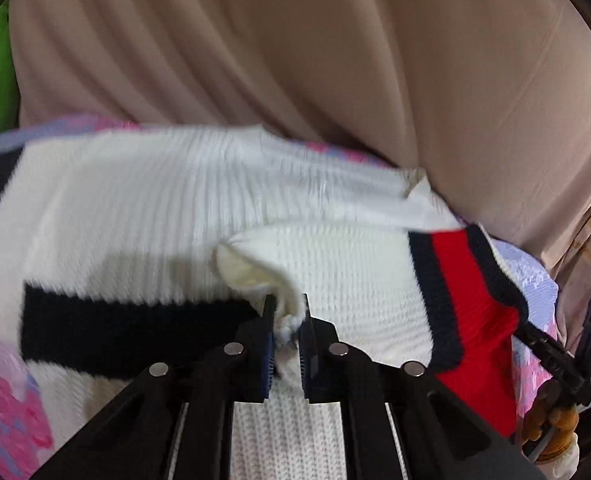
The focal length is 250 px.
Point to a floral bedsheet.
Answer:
[3,410]

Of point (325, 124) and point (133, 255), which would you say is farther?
point (325, 124)

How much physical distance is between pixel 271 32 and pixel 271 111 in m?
0.094

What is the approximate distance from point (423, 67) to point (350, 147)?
142 millimetres

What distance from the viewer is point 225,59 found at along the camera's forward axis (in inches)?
6.95

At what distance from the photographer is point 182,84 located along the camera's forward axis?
0.199 meters

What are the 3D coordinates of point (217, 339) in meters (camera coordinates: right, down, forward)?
(-0.040, 0.052, 0.117)

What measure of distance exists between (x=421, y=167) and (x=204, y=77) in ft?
0.847

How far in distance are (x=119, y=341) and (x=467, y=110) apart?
0.316m

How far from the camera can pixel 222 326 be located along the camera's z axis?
12.2 centimetres

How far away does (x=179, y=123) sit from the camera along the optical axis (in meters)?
0.243

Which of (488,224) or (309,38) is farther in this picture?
(488,224)

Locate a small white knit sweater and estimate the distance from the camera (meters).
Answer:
(135,217), 0.140 meters

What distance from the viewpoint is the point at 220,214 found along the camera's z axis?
15.9 centimetres

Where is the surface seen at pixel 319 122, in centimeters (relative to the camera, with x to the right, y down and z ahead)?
(2.8, -13.1, 25.4)

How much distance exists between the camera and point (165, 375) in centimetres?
5.9

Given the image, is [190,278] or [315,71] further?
[315,71]

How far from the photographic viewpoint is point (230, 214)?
0.160 metres

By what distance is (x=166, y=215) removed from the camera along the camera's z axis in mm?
148
